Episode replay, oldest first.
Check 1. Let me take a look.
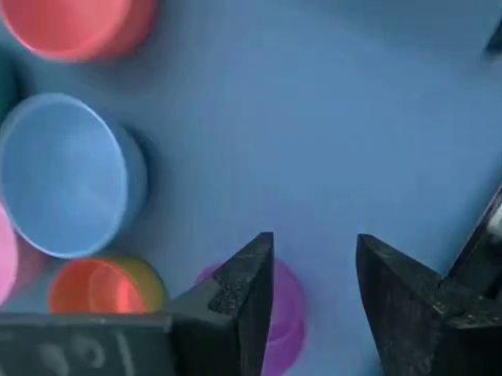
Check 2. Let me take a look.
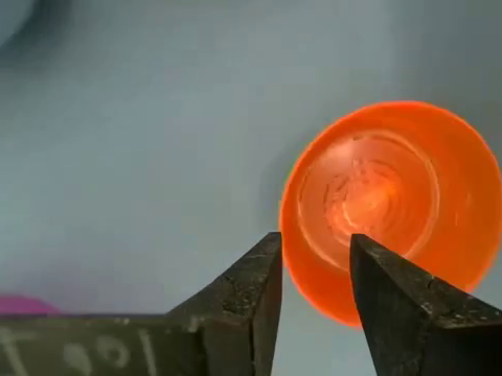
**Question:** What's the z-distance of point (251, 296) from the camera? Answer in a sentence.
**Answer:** The camera is 6.5 centimetres from point (251, 296).

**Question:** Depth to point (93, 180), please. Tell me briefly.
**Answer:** About 19.5 centimetres from the camera.

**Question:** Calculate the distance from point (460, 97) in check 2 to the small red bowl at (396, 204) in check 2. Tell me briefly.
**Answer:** Approximately 8.3 centimetres.

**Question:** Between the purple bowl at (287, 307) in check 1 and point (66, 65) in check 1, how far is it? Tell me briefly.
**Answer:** Best guess: 36.0 centimetres.

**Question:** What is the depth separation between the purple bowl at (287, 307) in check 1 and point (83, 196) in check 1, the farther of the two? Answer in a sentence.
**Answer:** That's about 8.7 centimetres.

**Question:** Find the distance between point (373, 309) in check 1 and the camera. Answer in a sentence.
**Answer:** That's 8.5 centimetres.

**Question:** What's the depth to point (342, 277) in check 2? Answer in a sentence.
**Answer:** It's about 18.7 centimetres away.

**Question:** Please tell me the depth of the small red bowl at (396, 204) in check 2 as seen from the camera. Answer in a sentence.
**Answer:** The camera is 18.3 centimetres from the small red bowl at (396, 204) in check 2.

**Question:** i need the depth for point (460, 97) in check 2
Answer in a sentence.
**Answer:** It's roughly 19.8 centimetres from the lens.

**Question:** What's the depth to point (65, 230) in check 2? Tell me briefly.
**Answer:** Roughly 19.7 centimetres from the viewpoint.

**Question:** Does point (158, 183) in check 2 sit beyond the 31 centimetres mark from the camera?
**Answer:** no

